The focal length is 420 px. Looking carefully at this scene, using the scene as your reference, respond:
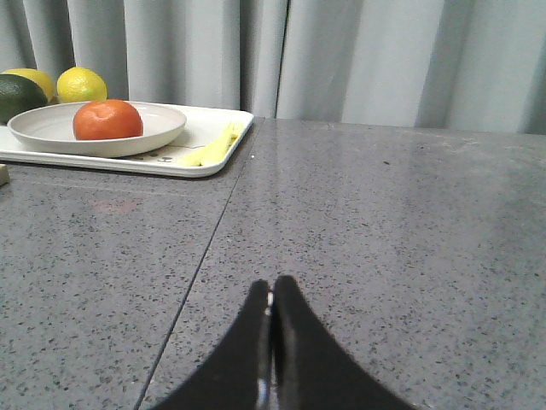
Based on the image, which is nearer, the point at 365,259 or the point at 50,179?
the point at 365,259

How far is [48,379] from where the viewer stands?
0.197 metres

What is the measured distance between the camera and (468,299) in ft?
0.882

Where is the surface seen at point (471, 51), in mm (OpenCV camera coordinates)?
(308, -219, 649)

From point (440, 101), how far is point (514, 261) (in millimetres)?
437

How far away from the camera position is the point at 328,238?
0.331 meters

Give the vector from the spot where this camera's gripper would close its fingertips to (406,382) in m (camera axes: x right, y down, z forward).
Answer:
(0.063, 0.059, 0.089)

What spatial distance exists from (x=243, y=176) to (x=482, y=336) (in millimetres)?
275

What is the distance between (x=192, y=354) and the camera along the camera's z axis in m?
0.215

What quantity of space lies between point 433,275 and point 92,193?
29.7cm

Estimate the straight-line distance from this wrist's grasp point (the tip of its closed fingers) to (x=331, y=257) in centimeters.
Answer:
19.5

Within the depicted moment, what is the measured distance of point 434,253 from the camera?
319 millimetres

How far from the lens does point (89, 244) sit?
0.304 meters

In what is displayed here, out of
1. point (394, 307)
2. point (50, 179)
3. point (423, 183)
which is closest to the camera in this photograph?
point (394, 307)

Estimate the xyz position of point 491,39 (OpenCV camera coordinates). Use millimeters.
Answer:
(330, -231, 631)

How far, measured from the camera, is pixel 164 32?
688 mm

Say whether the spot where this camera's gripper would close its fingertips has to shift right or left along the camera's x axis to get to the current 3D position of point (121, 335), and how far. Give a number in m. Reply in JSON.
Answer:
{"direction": "left", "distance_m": 0.082}

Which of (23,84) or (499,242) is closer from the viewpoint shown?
(499,242)

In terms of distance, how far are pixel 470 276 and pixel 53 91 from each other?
634 mm

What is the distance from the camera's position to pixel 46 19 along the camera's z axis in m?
0.688

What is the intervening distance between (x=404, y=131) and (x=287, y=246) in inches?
16.06

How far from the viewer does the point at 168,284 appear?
26.6 centimetres

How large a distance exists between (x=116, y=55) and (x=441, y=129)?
55.6 cm

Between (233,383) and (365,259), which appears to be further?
(365,259)

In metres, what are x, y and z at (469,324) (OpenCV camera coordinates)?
(0.116, 0.075, 0.246)

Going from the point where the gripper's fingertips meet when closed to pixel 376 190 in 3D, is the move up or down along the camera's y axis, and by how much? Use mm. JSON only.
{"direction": "up", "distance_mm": 37}

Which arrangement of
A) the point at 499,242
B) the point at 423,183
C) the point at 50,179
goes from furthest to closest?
the point at 423,183, the point at 50,179, the point at 499,242
